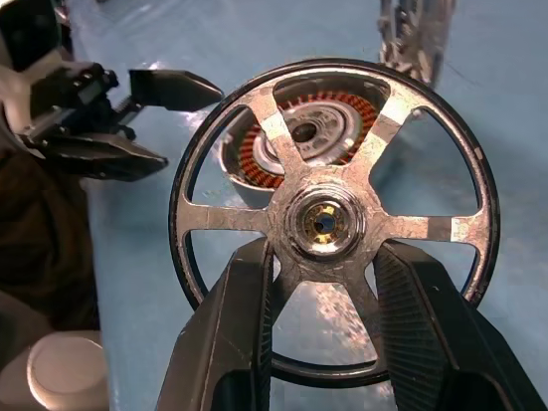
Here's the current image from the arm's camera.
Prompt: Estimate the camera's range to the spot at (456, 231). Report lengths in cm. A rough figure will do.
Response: 9 cm from the camera.

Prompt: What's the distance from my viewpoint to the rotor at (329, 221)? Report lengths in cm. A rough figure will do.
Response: 10 cm.

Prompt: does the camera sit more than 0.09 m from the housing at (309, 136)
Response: Yes.

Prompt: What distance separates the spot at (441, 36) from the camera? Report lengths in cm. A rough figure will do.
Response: Somewhere near 15 cm.

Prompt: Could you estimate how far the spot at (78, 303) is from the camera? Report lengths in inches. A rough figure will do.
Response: About 32 in from the camera.

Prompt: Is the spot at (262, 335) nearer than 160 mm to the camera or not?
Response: Yes.

